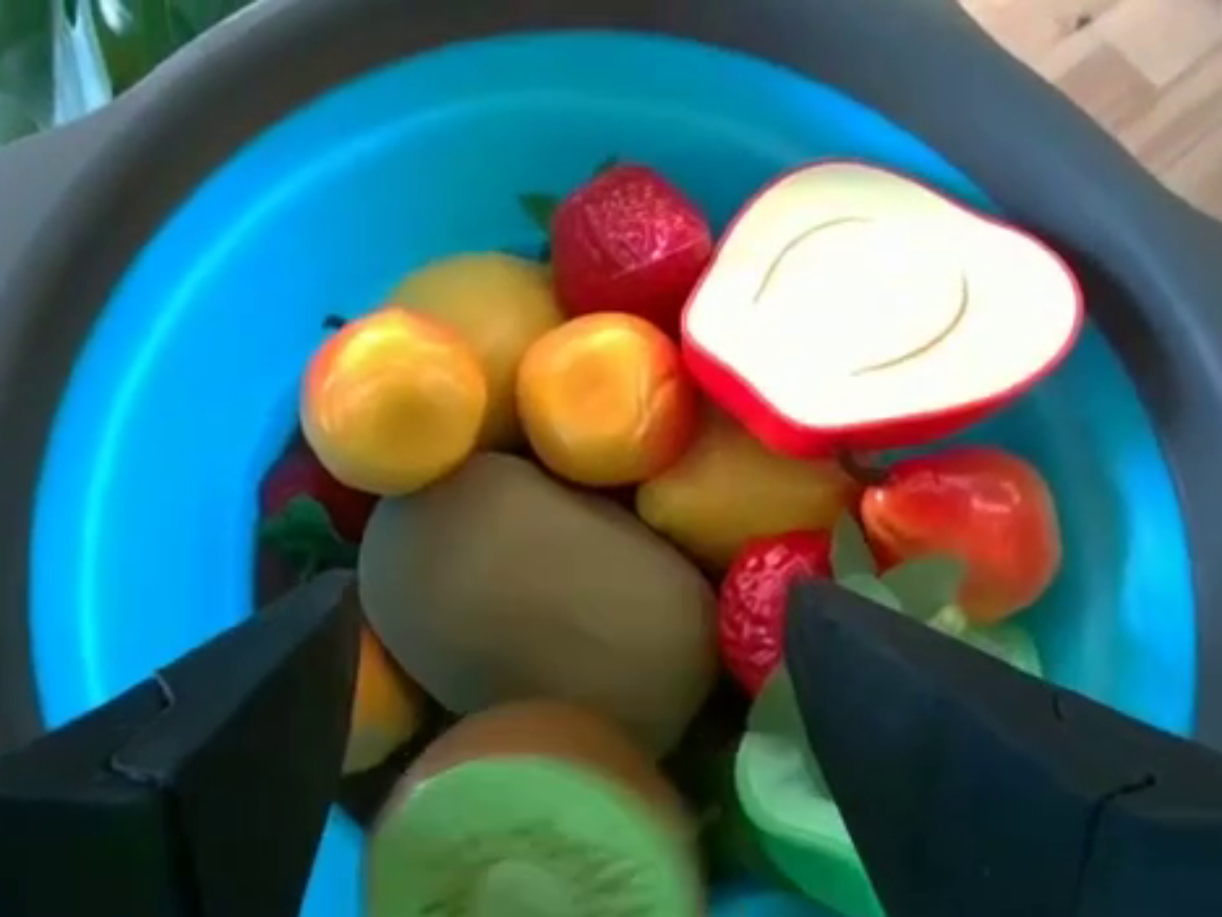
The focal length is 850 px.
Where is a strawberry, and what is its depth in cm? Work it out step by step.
Pixel: (633, 239)
Edges: (613, 312), (648, 167)
Size in the image = √((648 − 613)² + (312 − 167)²) = 149 px
Actual size ≈ 2.9 cm
Distance = focal length × actual size / size in the image = 850 × 2.9 / 149 = 16.5 cm
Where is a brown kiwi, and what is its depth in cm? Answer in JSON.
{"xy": [541, 589], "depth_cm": 14.6}
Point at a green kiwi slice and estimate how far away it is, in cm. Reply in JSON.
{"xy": [528, 824], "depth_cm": 11.8}
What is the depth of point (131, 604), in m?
0.139
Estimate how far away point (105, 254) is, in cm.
13.4
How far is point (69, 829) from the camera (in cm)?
4.7
